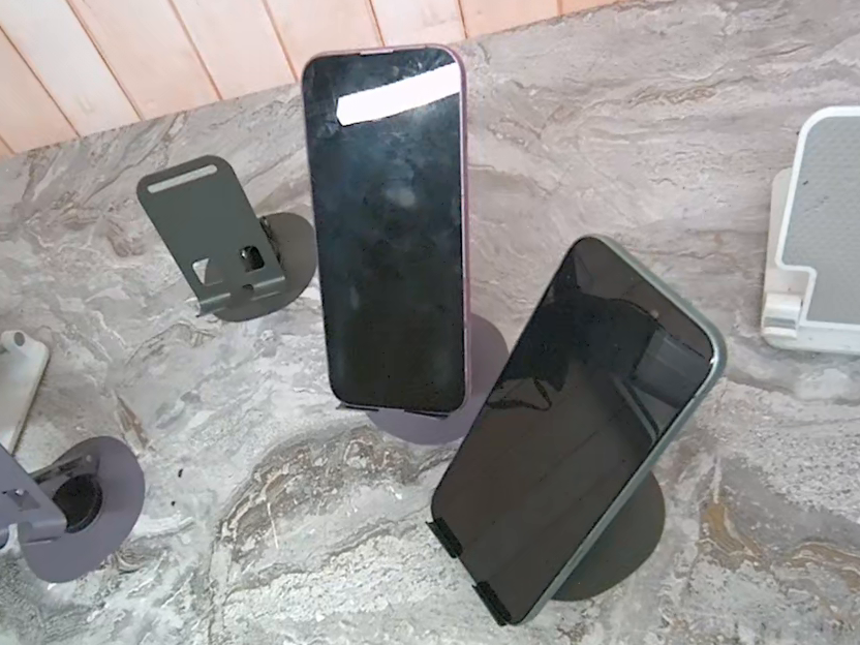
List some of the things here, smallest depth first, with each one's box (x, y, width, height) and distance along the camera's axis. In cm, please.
- black smartphone: [431, 237, 295, 387]; 25.0 cm
- black smartphone: [302, 47, 167, 367]; 28.8 cm
- dark green phone stand: [552, 472, 114, 130]; 32.3 cm
- purple phone stand: [367, 314, 143, 132]; 38.8 cm
- dark green phone stand: [136, 156, 181, 167]; 41.7 cm

